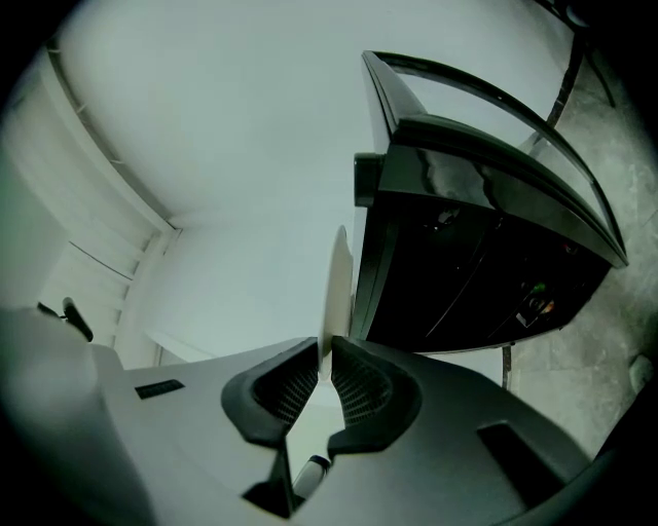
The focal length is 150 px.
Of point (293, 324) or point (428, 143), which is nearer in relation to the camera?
point (428, 143)

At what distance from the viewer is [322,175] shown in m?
0.731

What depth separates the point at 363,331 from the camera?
0.853 ft

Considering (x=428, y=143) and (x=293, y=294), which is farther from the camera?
(x=293, y=294)

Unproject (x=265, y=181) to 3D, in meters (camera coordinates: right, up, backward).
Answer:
(-0.356, 0.453, -0.781)

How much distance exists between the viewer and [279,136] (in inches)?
22.22

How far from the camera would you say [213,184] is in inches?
31.23

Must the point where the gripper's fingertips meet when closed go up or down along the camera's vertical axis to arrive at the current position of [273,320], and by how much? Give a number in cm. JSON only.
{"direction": "down", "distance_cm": 25.2}

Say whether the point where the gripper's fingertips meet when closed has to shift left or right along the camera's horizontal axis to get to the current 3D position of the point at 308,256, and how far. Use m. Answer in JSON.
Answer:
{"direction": "left", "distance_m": 0.108}

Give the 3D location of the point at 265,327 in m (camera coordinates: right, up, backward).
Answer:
(-0.332, -0.343, -0.744)

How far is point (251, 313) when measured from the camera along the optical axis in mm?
779

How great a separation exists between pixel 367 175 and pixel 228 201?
45.48 inches

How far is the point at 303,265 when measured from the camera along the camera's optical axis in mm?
857

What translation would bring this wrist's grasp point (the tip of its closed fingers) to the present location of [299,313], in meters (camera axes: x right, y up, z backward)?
(-0.143, -0.213, -0.652)

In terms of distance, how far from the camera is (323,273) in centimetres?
82.4

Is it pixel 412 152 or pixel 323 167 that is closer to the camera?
pixel 412 152

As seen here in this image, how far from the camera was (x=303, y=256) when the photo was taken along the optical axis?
879 millimetres

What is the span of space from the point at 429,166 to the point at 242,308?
96.5 centimetres

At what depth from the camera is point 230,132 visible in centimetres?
52.7

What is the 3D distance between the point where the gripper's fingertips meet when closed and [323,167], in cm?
78.6

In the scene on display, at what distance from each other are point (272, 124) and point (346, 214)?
0.629 meters

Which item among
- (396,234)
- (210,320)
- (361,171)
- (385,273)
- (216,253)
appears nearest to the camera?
(361,171)

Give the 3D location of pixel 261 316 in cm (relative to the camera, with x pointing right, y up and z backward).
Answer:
(-36.2, -29.7, -76.8)

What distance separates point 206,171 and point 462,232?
1.173m

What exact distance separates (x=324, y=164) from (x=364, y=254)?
0.695 m

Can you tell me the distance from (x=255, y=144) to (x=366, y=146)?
517mm

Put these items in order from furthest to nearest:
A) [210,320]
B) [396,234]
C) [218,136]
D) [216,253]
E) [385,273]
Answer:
[216,253] > [210,320] > [218,136] > [385,273] > [396,234]
